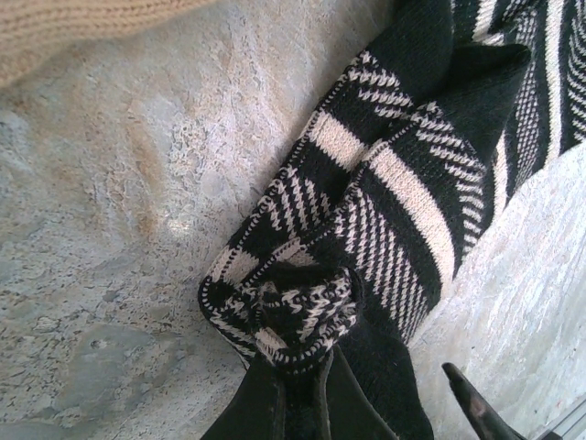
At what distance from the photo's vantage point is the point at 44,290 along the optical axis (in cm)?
7.1

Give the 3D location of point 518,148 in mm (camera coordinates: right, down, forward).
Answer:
(96, -31, 150)

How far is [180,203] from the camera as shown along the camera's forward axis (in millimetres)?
83

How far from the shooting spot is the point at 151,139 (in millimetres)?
76

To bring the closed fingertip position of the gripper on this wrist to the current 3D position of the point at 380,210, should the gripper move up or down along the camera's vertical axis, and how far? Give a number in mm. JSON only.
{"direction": "up", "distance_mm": 36}

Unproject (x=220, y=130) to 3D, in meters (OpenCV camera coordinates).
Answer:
(-0.017, -0.021, 0.084)

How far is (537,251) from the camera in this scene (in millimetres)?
217

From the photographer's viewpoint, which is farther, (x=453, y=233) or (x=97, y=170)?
(x=453, y=233)

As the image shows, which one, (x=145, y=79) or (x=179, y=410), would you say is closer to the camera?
(x=145, y=79)

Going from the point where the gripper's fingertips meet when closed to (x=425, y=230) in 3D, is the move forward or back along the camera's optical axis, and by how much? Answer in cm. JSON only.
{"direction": "forward", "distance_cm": 2.2}

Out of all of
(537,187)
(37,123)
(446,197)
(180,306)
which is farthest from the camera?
(537,187)

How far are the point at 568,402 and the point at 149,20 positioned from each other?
49.2 centimetres

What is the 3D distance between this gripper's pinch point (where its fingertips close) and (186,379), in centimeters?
3.1

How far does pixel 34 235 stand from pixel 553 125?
0.197 metres

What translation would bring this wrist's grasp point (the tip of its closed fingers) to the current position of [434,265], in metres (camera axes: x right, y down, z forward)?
(0.049, -0.017, 0.031)

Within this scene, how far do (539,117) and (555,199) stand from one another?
8.2 cm

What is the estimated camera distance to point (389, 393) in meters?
0.115

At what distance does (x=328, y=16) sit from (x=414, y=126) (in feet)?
0.125

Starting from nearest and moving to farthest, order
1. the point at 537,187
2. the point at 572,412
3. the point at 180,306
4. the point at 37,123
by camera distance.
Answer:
1. the point at 37,123
2. the point at 180,306
3. the point at 537,187
4. the point at 572,412

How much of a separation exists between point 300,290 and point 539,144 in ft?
0.474

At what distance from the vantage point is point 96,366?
0.081 m

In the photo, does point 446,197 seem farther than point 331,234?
Yes

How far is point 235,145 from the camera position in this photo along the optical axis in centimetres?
8.7

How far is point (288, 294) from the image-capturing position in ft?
0.254

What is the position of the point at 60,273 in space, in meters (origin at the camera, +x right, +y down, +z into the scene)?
(-0.047, 0.011, 0.072)

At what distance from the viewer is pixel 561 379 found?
0.329 m
